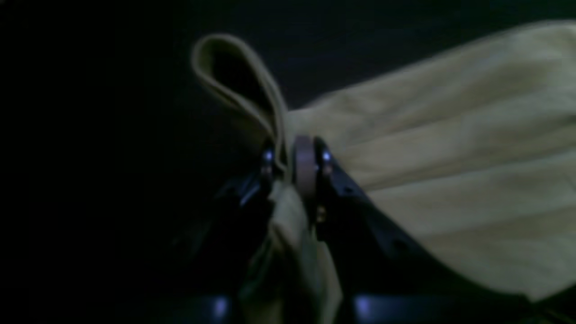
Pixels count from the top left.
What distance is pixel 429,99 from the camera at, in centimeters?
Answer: It's roughly 16.5 centimeters from the lens.
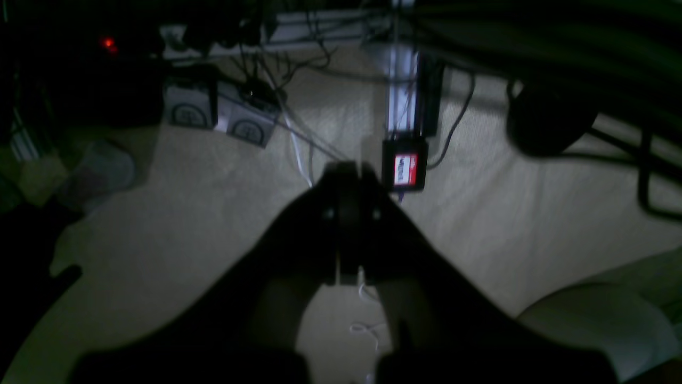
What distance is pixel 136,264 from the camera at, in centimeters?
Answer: It's roughly 24.6 centimeters from the lens.
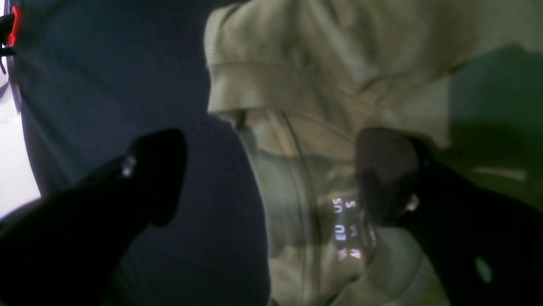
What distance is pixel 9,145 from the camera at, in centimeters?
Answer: It's roughly 32.7 centimeters from the lens.
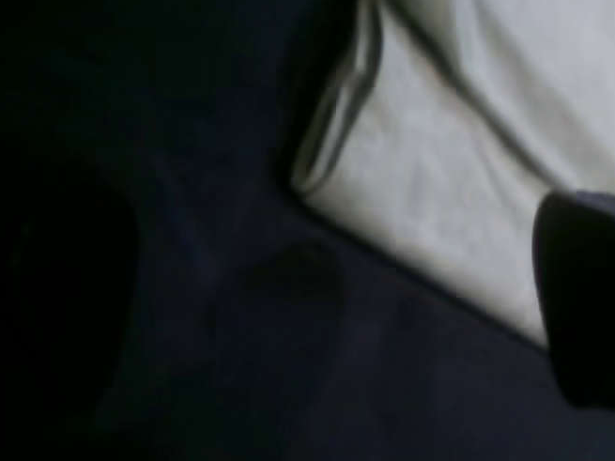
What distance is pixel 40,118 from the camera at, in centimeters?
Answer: It's roughly 11.4 centimeters from the lens.
